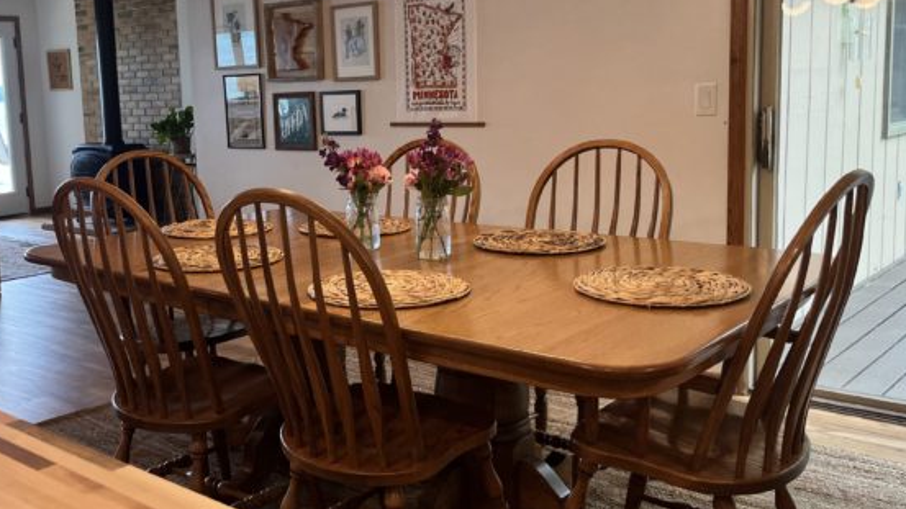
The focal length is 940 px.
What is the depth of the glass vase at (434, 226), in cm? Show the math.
Endpoints: (434, 198), (434, 261)
Physical size ≈ 16.8 cm
Size in pixels = 261 − 198 = 63 px
Distance from the camera = focal length × physical size / size in pixels = 940 × 16.8 / 63 = 250.7 cm
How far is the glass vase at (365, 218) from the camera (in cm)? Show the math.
Endpoints: (369, 195), (369, 251)
Physical size ≈ 15.3 cm
Size in pixels = 251 − 195 = 56 px
Distance from the camera = focal length × physical size / size in pixels = 940 × 15.3 / 56 = 256.8 cm
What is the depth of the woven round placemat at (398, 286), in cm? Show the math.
Endpoints: (321, 290), (470, 287)
Physical size ≈ 33.6 cm
Size in pixels = √((470 − 321)² + (290 − 287)²) = 149 px
Distance from the camera = focal length × physical size / size in pixels = 940 × 33.6 / 149 = 212.0 cm
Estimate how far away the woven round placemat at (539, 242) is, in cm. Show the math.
Endpoints: (473, 242), (605, 242)
Physical size ≈ 37.6 cm
Size in pixels = 605 − 473 = 132 px
Distance from the camera = focal length × physical size / size in pixels = 940 × 37.6 / 132 = 267.8 cm
